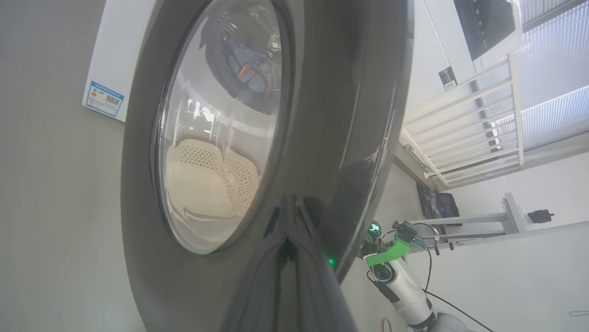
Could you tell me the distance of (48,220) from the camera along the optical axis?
0.414 meters

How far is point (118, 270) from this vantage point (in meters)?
0.462

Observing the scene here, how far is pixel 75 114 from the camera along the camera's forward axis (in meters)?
0.509

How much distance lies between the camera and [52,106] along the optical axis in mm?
481

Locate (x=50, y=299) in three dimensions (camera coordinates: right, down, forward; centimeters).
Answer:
(-43.8, 25.0, 37.4)

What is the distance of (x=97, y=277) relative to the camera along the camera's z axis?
434 mm

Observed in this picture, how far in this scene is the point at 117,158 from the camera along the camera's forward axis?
539 mm

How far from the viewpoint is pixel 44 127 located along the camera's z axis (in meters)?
0.460

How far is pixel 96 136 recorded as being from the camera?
0.527m

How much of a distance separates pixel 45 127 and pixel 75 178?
128 mm

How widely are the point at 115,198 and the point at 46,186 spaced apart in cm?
12.3

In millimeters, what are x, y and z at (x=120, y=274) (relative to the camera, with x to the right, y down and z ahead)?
(-366, 241, 462)

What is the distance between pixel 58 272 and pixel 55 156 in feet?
0.772

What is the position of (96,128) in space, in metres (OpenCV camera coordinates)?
(-0.478, -0.075, 0.532)

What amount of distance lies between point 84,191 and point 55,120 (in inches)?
6.90

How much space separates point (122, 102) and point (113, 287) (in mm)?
405

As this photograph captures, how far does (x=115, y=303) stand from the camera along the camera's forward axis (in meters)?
0.435
